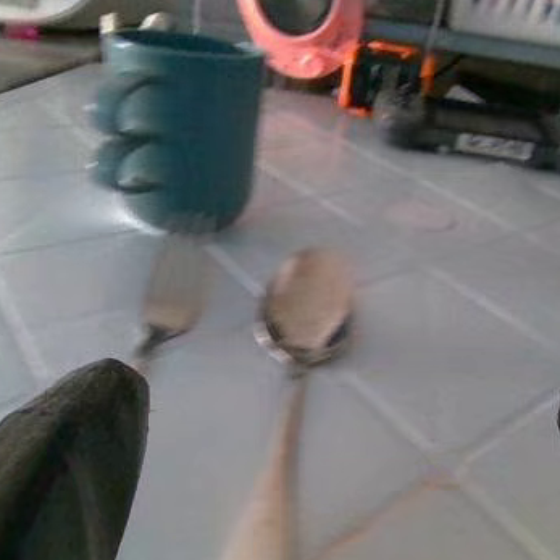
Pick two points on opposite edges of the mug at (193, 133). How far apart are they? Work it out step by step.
Real size ≈ 8.0 cm
Endpoints: (92, 124), (255, 140)
Size in pixels = sqrt((255 - 92)^2 + (140 - 124)^2) = 164 px
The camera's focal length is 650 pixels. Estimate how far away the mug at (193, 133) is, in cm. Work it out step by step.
Depth = focal length * real size / size in pixels = 650 * 8.0 / 164 = 31.7 cm
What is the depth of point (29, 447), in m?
0.070
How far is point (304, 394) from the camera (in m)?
0.244
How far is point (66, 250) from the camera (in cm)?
32.2
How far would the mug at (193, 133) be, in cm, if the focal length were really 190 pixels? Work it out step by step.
Depth = focal length * real size / size in pixels = 190 * 8.0 / 164 = 9.3 cm
